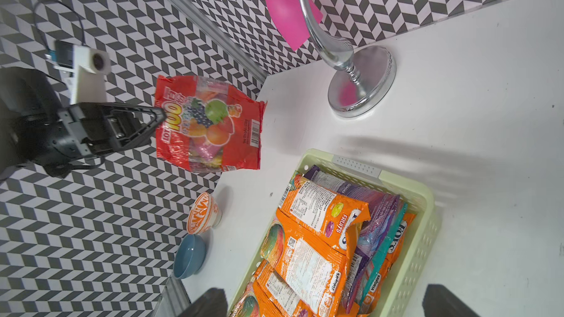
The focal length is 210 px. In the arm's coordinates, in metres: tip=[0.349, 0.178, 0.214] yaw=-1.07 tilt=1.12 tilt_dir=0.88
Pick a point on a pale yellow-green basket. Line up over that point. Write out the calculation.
Pale yellow-green basket: pixel (415, 238)
Where the gripper would land: (422, 301)
Gap right in the image ≈ 0.020 m (as if seen from straight overhead; perspective puts the point's pixel left of the landing spot)
Gap up in the image ≈ 0.048 m
Image right, in the arm's axes = (cos(yaw), sin(yaw)) = (cos(-1.07), sin(-1.07)) = (0.480, -0.877)
Image up, in the arm's axes = (-sin(yaw), cos(yaw)) = (0.877, 0.480)
Move = gap right × image right + gap up × image up = 0.020 × (0.480, -0.877) + 0.048 × (0.877, 0.480) = (0.052, 0.005) m
Target = tip + move = (0.349, 0.178) + (0.052, 0.005) = (0.401, 0.183) m
Length of the move = √(0.052² + 0.005²) = 0.052 m
Lined up before the move (within 0.02 m)? 0.052 ≥ 0.02, so no
